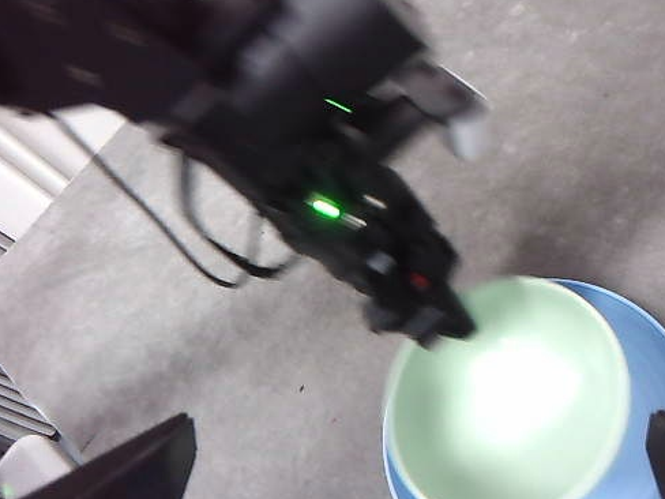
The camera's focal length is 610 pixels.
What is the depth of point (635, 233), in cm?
44.7
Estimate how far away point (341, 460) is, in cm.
44.1
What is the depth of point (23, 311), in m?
0.66
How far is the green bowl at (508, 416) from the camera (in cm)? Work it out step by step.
True size ≈ 14.6 cm
Edges: (411, 491), (607, 323)
Size in the image = √((607 − 411)² + (491 − 323)²) = 258 px
Depth = focal length × true size ÷ size in the image = 610 × 14.6 ÷ 258 = 34.5 cm
